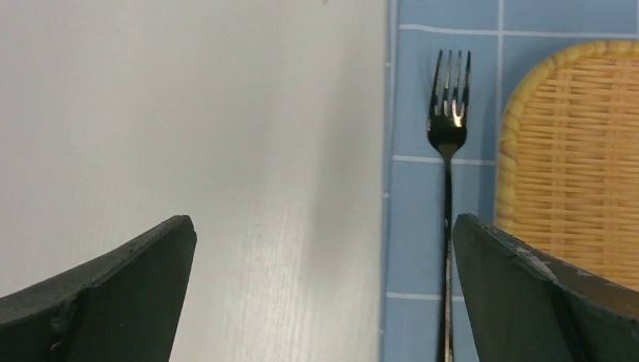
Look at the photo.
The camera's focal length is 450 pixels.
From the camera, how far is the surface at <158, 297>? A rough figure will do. Looking through the camera, the surface at <158, 297> is about 12 cm away.
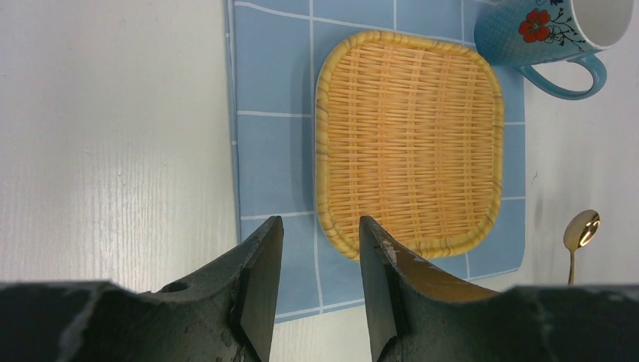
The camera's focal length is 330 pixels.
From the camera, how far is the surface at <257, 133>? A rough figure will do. Looking through the camera, the surface at <257, 133> is about 26 cm away.
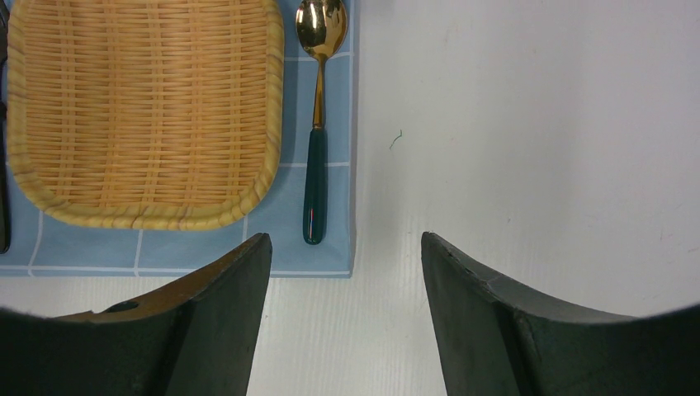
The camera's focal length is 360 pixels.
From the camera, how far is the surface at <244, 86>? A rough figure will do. Looking through the camera, the surface at <244, 86> is about 26 cm away.
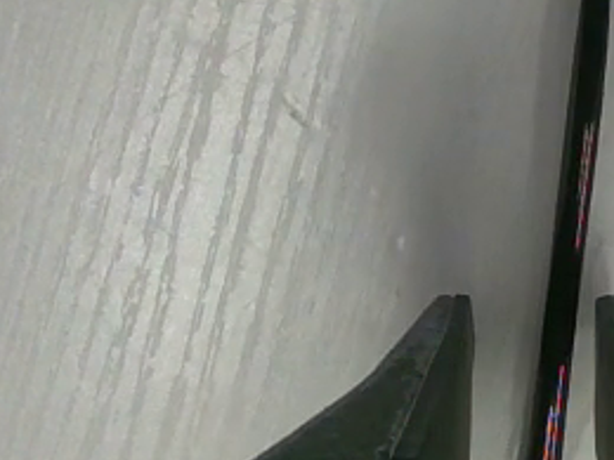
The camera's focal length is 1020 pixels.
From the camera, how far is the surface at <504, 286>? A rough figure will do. Looking through the camera, the surface at <504, 286> is about 15 cm away.
